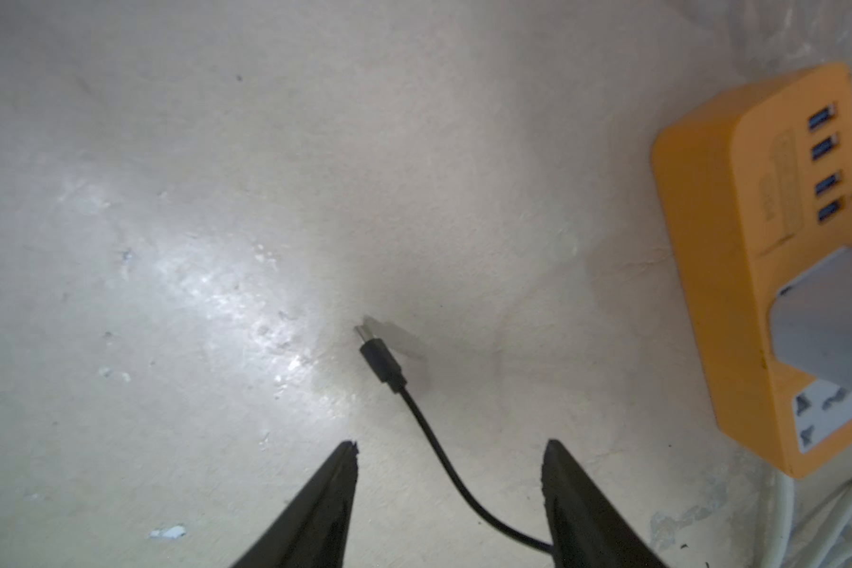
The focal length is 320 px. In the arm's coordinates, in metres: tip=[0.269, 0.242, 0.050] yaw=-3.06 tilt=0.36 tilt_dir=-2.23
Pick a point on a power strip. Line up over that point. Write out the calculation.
Power strip: at (754, 162)
Spot straight below the gripper: (429, 394)
Gap right in the image ≈ 0.100 m
Gap up in the image ≈ 0.084 m
Image right, in the arm's axes = (cos(yaw), sin(yaw)) = (cos(-3.06), sin(-3.06)) = (-0.997, -0.082)
Image up, in the arm's axes = (-sin(yaw), cos(yaw)) = (0.082, -0.997)
Move = gap right * image right + gap up * image up = 0.100 * (-0.997, -0.082) + 0.084 * (0.082, -0.997) = (-0.093, -0.092) m
New position = tip + move = (0.269, 0.242) + (-0.093, -0.092) = (0.176, 0.150) m
Distance to move = sqrt((-0.093)^2 + (-0.092)^2) = 0.131 m
Lined up to begin with (within 0.02 m)? 0.131 >= 0.02, so no
